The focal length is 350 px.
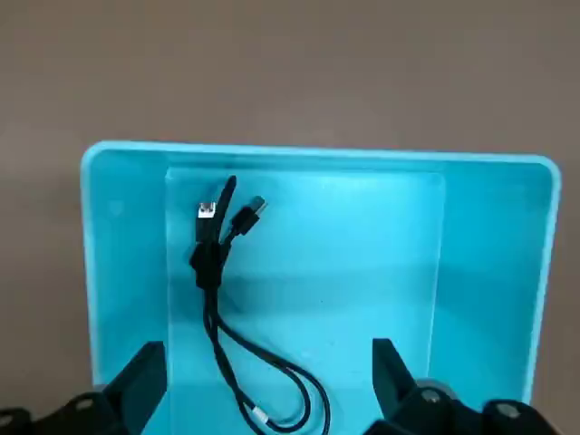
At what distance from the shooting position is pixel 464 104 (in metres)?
0.268

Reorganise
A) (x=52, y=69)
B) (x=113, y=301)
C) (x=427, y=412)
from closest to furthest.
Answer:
(x=427, y=412)
(x=113, y=301)
(x=52, y=69)

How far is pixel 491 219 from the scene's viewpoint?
227 mm

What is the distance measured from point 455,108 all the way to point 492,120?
0.032 meters

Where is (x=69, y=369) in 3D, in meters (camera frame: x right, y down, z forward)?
(-0.179, 0.122, 0.281)

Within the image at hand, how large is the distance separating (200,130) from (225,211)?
2.48 inches

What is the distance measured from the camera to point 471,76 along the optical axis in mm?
265

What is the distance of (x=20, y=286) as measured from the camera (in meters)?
0.270

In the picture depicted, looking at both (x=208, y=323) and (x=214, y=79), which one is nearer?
(x=214, y=79)

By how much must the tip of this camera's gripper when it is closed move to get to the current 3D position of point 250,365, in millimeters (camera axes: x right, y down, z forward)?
(-25, 67, 134)

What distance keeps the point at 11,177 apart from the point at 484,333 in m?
0.353

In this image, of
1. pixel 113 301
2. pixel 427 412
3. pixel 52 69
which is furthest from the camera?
pixel 52 69

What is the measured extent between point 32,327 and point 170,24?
256mm

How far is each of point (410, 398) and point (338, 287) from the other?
0.189m

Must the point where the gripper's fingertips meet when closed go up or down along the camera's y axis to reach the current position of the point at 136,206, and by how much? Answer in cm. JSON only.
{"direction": "up", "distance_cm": 6.3}

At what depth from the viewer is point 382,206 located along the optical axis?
277 millimetres

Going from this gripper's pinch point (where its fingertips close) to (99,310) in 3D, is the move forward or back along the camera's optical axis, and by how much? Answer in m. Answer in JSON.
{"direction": "forward", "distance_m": 0.024}

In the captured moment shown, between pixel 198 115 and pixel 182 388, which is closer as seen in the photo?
pixel 198 115

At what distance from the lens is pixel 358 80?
0.261m

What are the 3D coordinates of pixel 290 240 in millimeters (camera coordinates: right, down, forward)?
(-1, 17, 276)

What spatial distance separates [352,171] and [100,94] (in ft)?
0.638

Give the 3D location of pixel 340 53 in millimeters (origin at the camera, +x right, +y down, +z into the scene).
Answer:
(36, -122, 257)

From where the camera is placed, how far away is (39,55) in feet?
0.808

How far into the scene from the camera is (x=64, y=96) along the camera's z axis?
25.1 centimetres

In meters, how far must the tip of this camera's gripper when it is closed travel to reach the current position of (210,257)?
0.122

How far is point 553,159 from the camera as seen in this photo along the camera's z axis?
10.96 inches
